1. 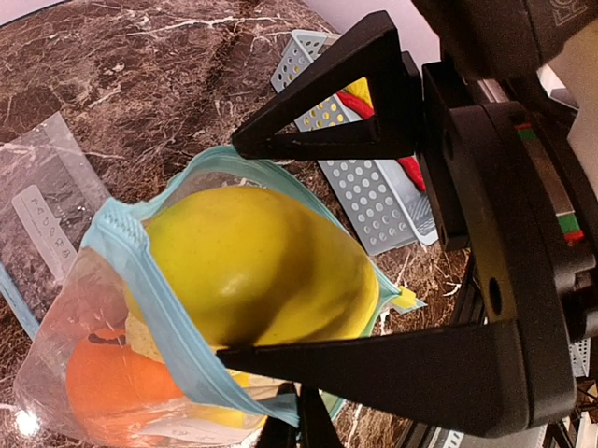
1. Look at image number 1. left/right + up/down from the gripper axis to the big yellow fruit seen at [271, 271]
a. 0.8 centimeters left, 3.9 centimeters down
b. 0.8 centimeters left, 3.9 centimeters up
b
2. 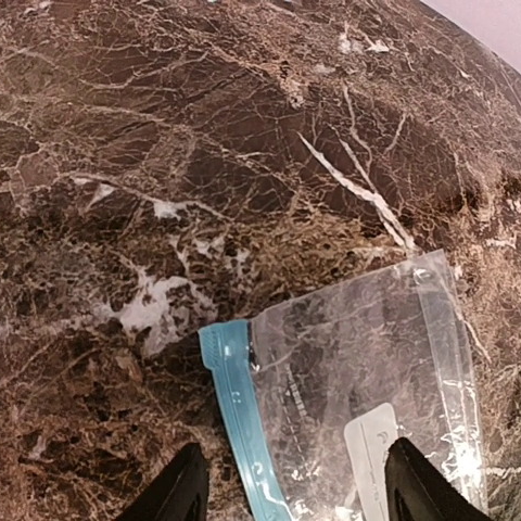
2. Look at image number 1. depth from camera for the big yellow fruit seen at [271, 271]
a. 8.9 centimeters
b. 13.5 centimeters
a
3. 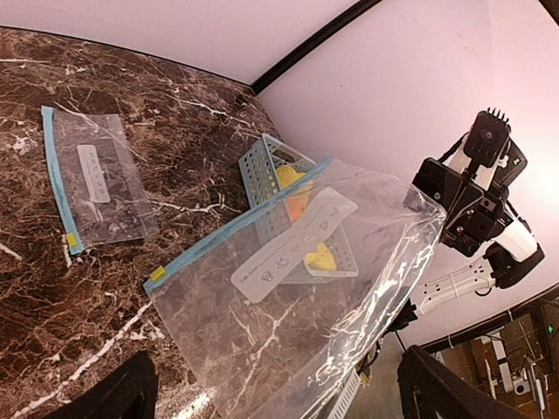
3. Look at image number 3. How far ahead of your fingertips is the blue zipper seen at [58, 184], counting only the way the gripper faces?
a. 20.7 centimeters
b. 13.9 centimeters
a
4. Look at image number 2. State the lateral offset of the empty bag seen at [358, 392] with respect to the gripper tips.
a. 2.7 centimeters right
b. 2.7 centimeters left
a
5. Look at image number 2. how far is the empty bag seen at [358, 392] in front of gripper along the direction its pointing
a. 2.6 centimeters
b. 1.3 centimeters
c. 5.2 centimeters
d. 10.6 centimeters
c
